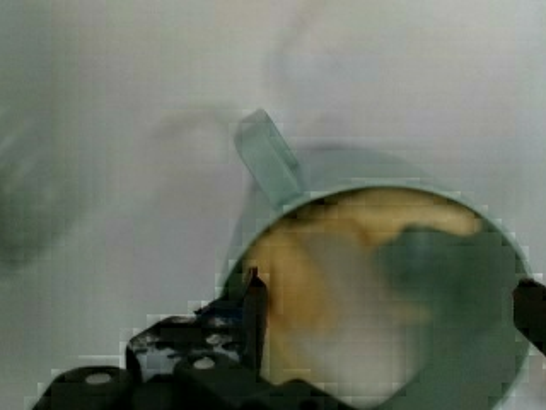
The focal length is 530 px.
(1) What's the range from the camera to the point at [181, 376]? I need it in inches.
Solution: 4.0in.
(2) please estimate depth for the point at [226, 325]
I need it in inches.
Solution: 4.9in.
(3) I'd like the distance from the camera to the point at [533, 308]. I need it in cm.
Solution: 15.3cm.
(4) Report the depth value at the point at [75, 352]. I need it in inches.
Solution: 9.4in.
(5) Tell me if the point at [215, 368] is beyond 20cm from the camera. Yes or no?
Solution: No.
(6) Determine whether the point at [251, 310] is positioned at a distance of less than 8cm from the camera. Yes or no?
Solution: No.
